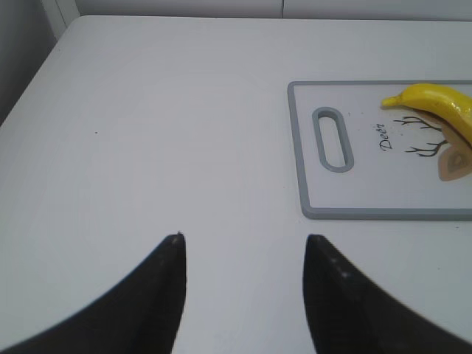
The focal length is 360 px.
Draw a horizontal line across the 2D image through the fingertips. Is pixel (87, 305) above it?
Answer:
No.
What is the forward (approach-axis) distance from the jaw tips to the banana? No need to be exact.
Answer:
0.36 m in the pointing direction.
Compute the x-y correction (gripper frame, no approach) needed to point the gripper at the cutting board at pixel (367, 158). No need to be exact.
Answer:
The gripper should go 0.15 m to the right and 0.07 m down.
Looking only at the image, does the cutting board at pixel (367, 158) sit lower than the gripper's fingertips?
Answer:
No.
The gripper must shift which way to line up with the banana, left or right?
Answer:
Right, as far as I can tell.
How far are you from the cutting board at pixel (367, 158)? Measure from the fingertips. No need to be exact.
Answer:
0.35 m.
